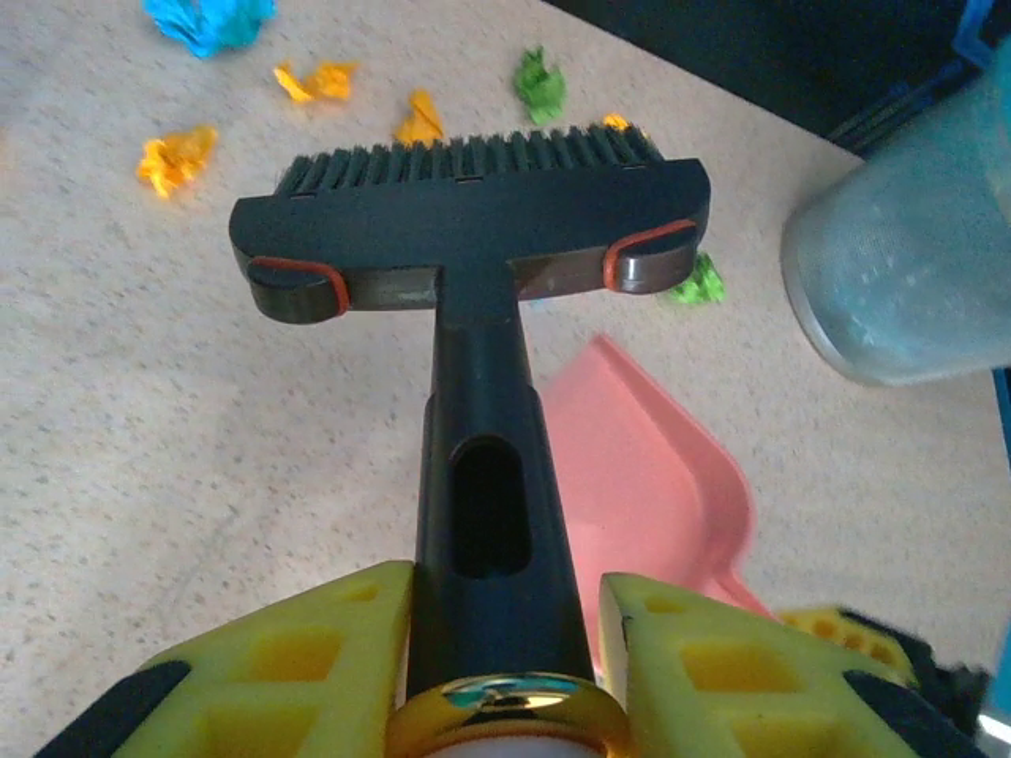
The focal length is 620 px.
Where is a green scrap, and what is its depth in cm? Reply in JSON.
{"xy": [539, 86], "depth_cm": 49.7}
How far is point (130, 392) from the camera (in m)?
0.334
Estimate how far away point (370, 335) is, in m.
0.403
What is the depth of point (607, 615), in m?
0.086
